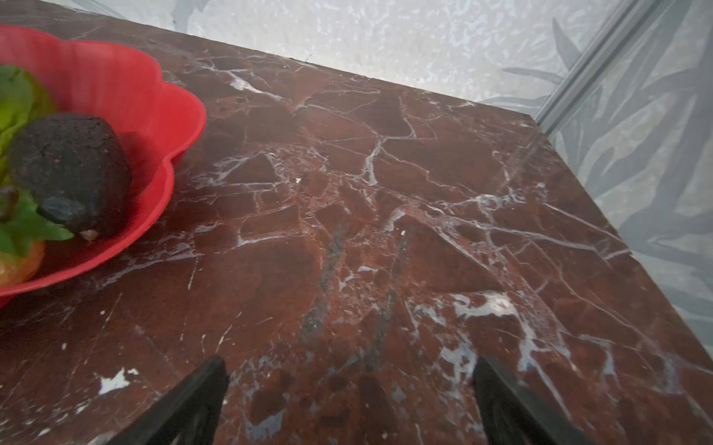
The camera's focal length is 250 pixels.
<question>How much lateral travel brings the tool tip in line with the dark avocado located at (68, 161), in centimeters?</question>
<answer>Roughly 15.2 centimeters to the left.</answer>
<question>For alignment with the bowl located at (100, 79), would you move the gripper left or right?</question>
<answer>Left, as far as I can tell.</answer>
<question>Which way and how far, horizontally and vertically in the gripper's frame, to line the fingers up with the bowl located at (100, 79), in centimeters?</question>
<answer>Move the gripper 19.7 centimeters to the left and 9.4 centimeters up.</answer>
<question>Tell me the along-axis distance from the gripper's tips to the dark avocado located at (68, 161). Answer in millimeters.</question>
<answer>Approximately 78 millimeters.</answer>
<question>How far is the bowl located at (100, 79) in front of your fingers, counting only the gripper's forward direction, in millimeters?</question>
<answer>The bowl located at (100, 79): 172 millimeters.</answer>
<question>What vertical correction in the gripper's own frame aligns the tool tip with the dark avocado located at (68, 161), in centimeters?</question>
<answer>It's 5.4 centimeters up in the gripper's frame.</answer>
